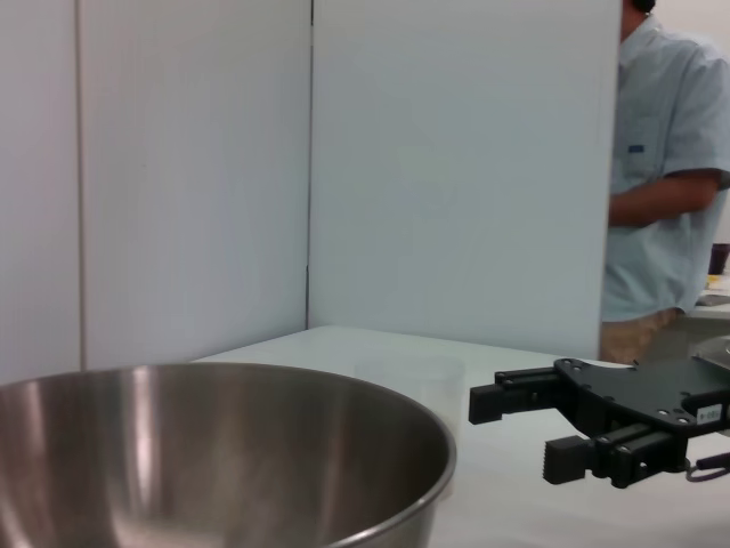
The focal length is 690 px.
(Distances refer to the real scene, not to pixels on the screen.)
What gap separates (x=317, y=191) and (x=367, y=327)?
0.668 ft

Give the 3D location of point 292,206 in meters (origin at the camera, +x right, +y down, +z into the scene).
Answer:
(-0.087, -0.095, 0.930)

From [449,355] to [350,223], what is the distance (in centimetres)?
24.1

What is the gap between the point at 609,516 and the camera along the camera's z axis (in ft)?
1.358

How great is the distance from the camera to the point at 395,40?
89.4 centimetres

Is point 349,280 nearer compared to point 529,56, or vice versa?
point 529,56

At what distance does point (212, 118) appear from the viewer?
30.12 inches

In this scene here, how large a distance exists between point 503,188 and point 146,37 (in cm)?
44.7

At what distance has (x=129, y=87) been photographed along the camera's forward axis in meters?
0.658

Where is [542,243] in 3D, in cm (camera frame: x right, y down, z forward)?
(22.7, -4.1, 85.7)

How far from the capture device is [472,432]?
22.01 inches

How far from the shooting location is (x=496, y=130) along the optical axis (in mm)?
856

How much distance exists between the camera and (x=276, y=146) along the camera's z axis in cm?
87.7

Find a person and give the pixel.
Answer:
(667, 184)

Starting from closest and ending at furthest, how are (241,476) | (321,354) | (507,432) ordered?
(241,476) → (507,432) → (321,354)

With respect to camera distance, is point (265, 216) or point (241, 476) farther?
point (265, 216)

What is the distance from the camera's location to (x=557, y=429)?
57.0cm

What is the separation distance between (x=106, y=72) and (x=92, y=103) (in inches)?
1.28
